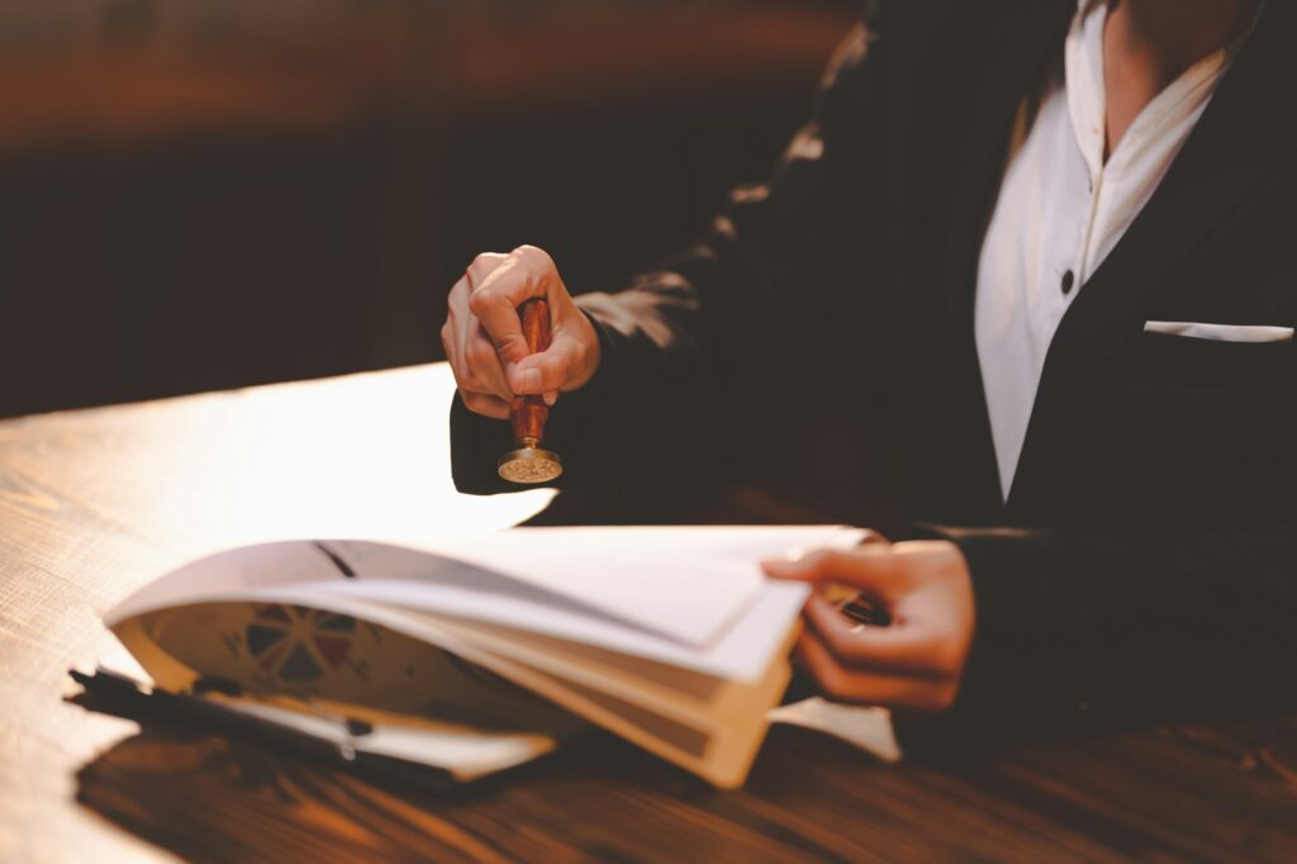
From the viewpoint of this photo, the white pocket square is 1.086 m away.
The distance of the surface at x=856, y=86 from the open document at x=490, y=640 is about 0.685 m.
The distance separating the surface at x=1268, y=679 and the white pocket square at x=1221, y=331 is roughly 0.230 m.
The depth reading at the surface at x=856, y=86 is 1.362 m.
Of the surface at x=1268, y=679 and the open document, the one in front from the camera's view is the open document.
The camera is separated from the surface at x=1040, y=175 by 1.252 m.
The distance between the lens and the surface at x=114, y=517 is 1.052 m.
